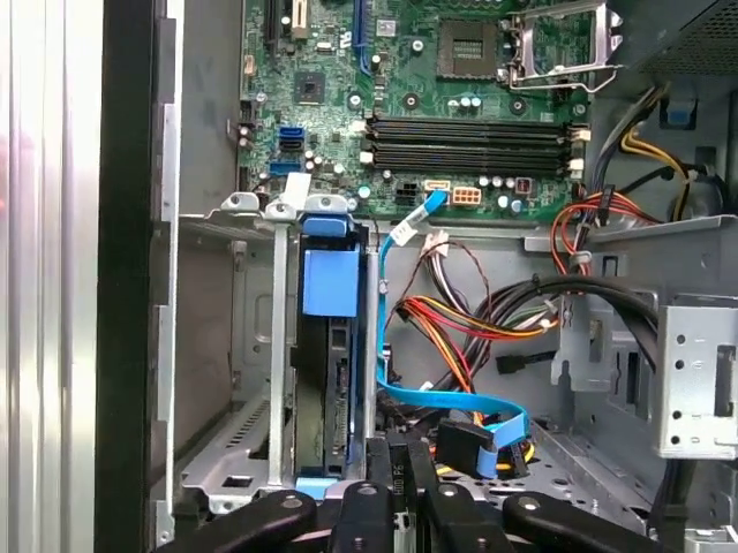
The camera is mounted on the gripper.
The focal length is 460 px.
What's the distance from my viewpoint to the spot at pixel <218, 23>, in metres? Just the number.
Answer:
0.281
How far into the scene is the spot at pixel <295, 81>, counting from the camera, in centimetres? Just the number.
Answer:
31.9
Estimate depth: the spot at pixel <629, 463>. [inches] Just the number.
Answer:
10.2
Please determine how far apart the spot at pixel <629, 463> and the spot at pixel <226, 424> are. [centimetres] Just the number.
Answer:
23.8
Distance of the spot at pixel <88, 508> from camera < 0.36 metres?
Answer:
Yep
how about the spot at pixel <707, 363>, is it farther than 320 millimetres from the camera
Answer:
Nope
